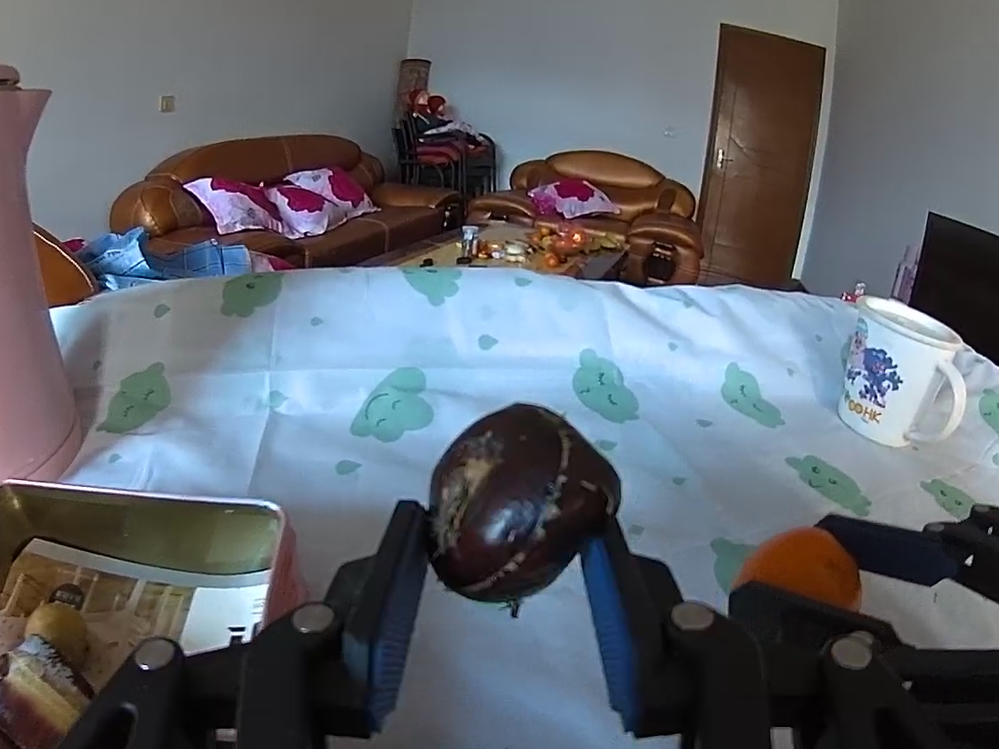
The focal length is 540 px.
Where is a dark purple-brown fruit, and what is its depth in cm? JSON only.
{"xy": [520, 486], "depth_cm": 9.9}
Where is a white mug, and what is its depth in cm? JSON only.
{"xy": [898, 351], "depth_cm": 31.7}
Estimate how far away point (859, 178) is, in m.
2.830
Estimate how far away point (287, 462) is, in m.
0.273
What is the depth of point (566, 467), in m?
0.102
